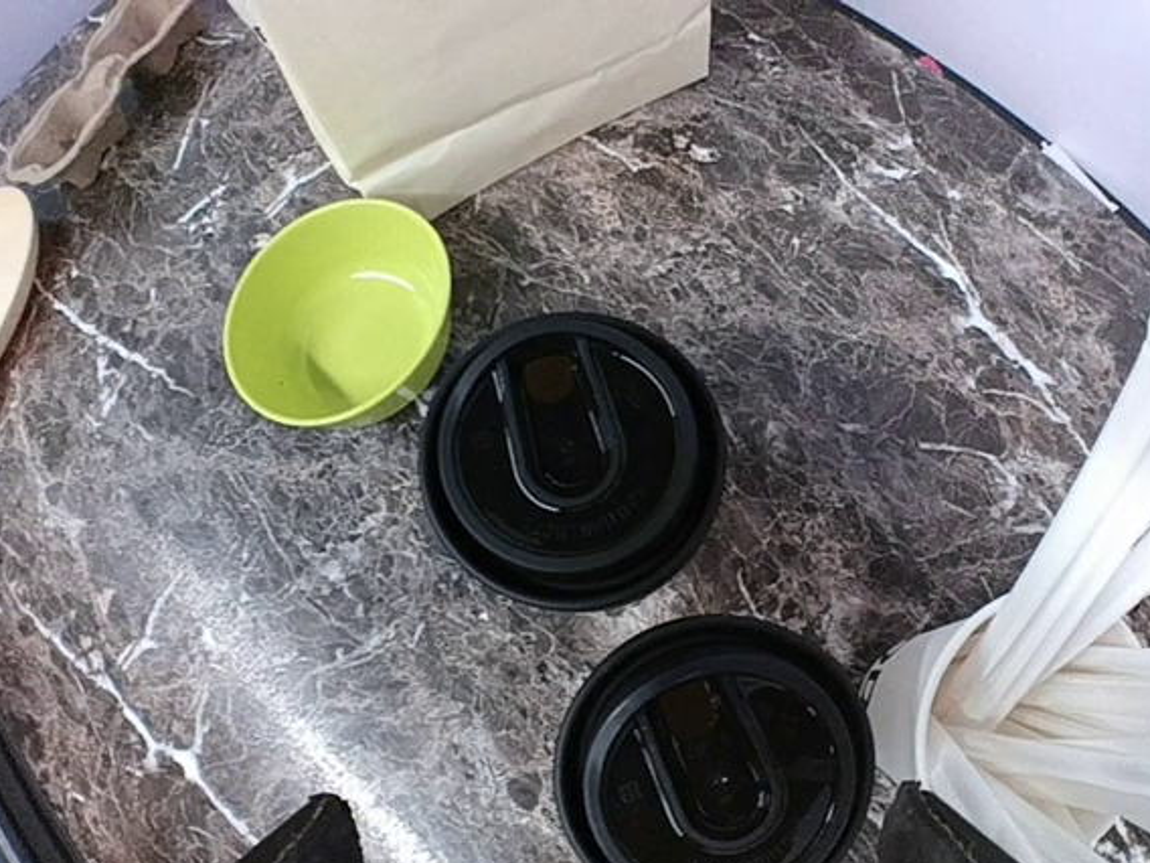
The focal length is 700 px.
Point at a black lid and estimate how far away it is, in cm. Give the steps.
Position in the image: (573, 440)
Edge pixels: (422, 461), (723, 461)
Span in pixels = 723 - 422 = 301 px
True span: about 8.6 cm
Distance = focal length * true span / span in pixels = 700 * 8.6 / 301 = 20.0 cm
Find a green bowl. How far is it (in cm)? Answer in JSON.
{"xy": [341, 308], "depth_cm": 32.4}
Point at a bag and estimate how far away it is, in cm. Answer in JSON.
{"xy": [430, 100], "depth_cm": 26.6}
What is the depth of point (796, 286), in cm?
32.7
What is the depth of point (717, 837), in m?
0.16
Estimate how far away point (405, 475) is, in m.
0.31
